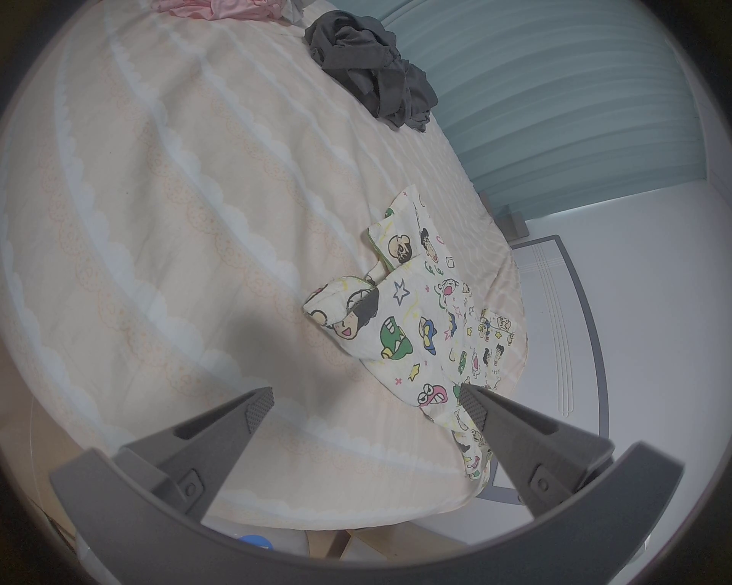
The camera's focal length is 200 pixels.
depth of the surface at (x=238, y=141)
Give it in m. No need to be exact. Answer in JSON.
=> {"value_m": 0.12}
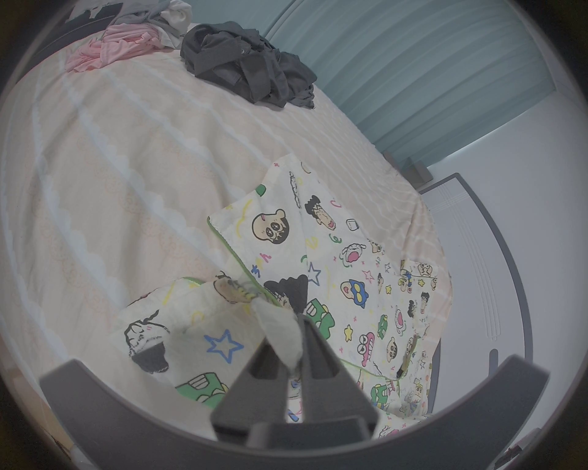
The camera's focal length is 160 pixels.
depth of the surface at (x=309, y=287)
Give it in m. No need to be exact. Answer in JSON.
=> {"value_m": 0.17}
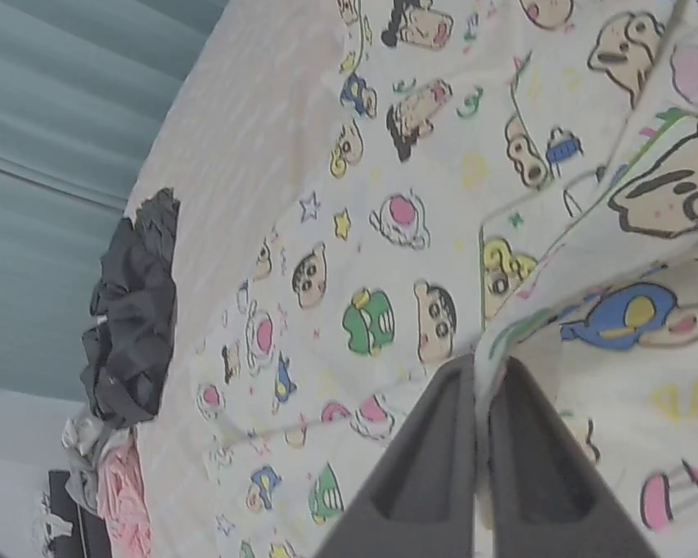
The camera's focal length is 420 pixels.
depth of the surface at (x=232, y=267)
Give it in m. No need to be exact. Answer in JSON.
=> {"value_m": 0.54}
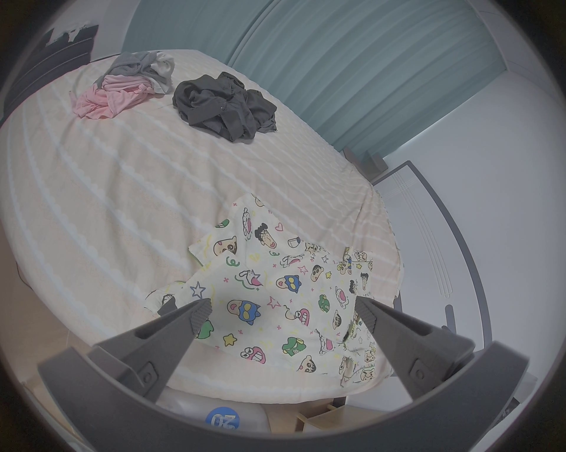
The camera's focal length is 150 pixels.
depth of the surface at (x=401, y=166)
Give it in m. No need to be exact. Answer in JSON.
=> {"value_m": 1.10}
